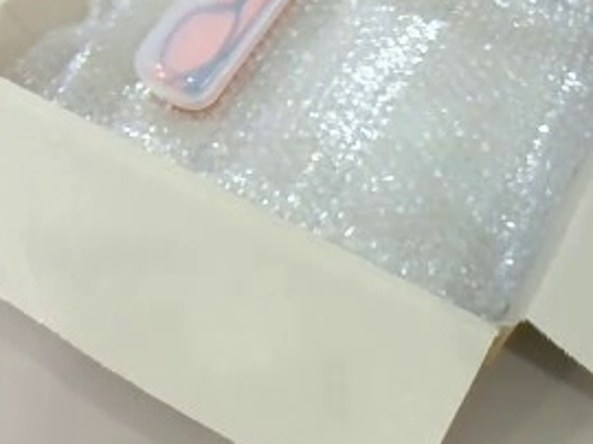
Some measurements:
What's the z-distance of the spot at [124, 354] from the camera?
Approx. 441 mm.

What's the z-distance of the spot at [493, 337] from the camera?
Approx. 354 mm.

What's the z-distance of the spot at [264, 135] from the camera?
Approx. 506 mm.

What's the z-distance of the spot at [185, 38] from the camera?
Approx. 514 mm.

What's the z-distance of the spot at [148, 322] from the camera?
Approx. 429 mm.

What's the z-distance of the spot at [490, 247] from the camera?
Approx. 459 mm.

